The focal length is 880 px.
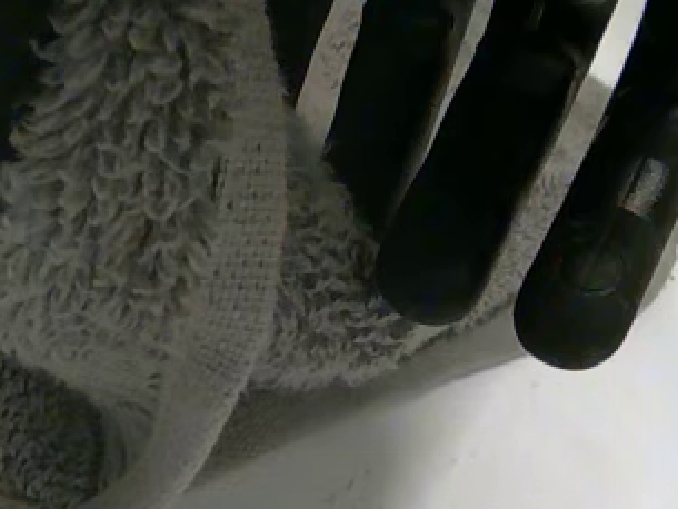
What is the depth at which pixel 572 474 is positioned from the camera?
0.21 metres

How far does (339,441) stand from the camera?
17.4cm

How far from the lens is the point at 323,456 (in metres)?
0.17

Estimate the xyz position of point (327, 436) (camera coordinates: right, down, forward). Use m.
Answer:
(-0.002, 0.037, 0.173)

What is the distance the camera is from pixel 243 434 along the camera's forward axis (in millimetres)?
161

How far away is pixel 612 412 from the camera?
0.24m

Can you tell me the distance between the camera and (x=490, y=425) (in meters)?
0.21

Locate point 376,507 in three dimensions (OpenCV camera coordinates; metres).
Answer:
(0.007, 0.050, 0.168)

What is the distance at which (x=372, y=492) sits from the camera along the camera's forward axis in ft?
0.56

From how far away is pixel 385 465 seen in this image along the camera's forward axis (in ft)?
0.58

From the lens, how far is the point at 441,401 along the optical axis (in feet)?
0.66
